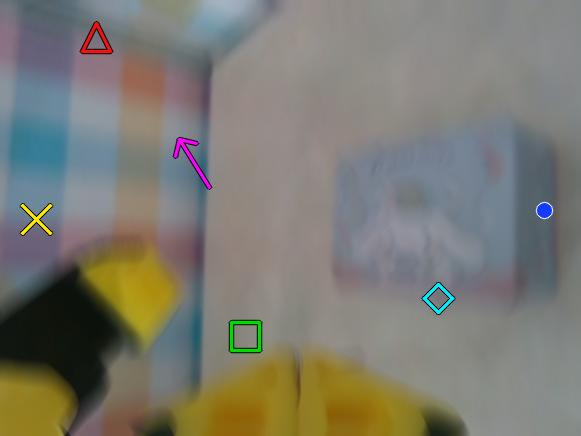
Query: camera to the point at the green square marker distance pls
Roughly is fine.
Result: Close to 65 cm.
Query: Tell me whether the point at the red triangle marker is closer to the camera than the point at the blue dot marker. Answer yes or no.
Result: no
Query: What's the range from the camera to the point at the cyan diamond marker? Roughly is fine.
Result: The camera is 30 cm from the point at the cyan diamond marker.
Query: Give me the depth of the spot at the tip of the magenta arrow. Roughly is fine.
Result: Approximately 87 cm.
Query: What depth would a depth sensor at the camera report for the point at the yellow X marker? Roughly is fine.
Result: It's roughly 70 cm from the lens.
